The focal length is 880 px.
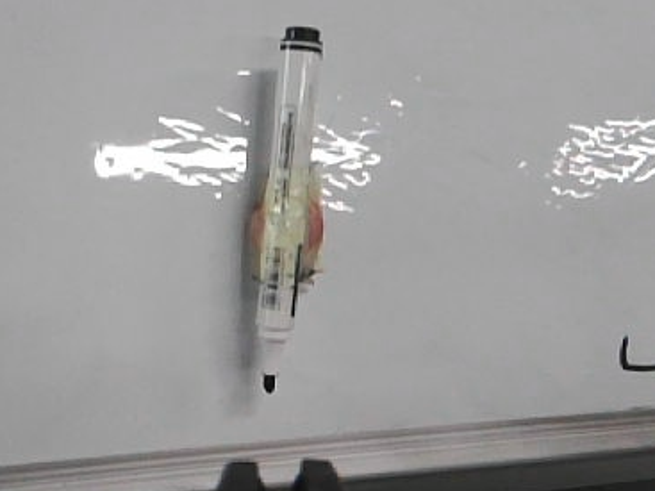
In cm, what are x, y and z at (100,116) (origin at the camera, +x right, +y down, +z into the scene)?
(-8.2, -4.7, 31.7)

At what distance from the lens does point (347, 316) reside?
1.163ft

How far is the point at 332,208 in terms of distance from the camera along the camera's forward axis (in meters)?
0.348

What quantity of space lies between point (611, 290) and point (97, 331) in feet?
0.725

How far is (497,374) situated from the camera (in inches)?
14.94

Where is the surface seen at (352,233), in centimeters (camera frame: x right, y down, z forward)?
(1.0, -0.5, 35.2)

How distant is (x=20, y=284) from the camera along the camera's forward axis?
0.312 m

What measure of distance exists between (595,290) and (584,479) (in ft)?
0.335

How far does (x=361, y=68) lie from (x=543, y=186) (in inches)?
3.72

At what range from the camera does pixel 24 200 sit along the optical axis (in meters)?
0.311

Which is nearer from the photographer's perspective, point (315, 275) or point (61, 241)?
point (61, 241)

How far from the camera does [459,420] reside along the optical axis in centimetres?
37.6

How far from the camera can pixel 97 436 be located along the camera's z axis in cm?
32.6

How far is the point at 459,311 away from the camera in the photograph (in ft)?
1.216

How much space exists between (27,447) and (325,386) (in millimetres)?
117

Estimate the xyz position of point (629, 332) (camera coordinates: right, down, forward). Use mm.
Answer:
(133, 39, 398)

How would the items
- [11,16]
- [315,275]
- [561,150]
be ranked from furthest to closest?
[561,150] > [315,275] > [11,16]

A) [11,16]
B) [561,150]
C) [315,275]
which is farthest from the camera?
[561,150]

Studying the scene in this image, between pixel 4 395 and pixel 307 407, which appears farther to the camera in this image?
pixel 307 407

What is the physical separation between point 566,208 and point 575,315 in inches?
1.85

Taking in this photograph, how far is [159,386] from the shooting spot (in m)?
0.332

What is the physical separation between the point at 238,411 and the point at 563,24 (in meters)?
0.206
